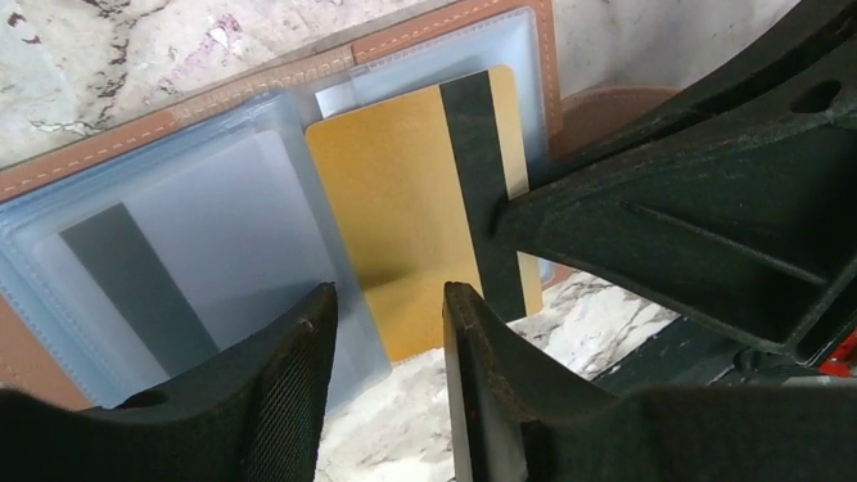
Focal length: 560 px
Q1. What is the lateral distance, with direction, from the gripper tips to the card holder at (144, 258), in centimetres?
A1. Looks like 5.5 centimetres to the left.

